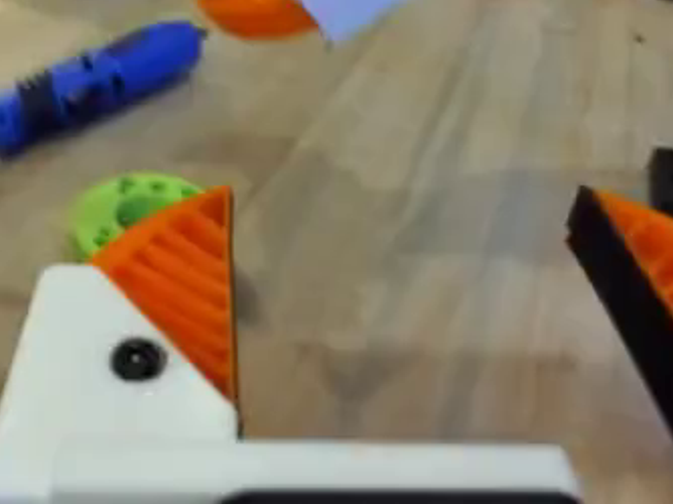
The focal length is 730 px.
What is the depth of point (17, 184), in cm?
47.8
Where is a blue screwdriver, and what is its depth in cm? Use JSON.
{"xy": [119, 73], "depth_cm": 53.8}
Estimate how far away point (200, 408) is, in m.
0.10
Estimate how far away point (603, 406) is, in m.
0.37
